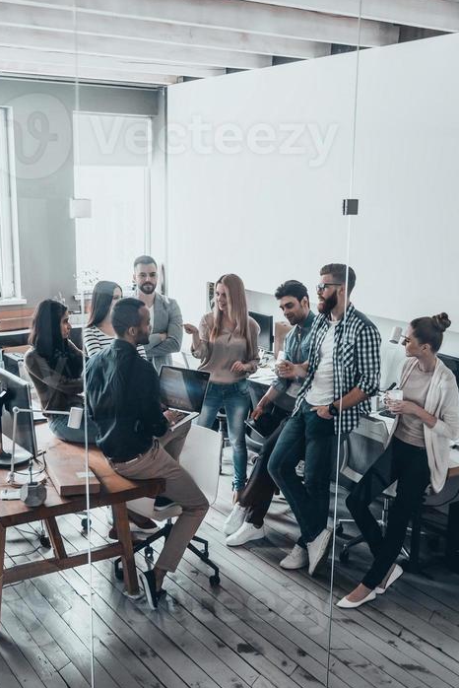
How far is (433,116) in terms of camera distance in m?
2.92

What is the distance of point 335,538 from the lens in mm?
3038

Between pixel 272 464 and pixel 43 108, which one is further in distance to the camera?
pixel 272 464

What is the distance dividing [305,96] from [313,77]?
0.08 meters

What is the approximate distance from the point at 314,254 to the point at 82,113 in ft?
3.18

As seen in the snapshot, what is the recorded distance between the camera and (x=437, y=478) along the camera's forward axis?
10.4 ft

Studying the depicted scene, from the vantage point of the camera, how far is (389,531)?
312cm

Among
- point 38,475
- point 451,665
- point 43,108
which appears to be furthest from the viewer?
point 451,665

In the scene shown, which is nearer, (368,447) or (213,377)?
(213,377)

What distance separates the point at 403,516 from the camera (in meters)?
3.15

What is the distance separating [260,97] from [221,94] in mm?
165

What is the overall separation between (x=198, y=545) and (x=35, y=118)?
1.53m

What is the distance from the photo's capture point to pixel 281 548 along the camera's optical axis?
3.00 metres

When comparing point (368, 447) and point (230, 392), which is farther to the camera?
point (368, 447)

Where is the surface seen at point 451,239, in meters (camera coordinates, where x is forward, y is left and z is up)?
(3.00, -0.83, 0.39)

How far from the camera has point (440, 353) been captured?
3.01 m

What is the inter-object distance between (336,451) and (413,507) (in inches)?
17.7

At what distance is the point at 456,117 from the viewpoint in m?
2.94

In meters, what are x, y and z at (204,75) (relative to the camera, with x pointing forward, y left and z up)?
(2.55, 0.08, 0.85)

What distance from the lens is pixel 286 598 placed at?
122 inches

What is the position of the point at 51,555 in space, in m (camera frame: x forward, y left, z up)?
(2.70, 0.62, -0.73)

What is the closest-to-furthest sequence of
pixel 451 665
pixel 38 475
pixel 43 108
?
pixel 43 108 → pixel 38 475 → pixel 451 665

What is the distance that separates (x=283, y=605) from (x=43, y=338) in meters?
1.51
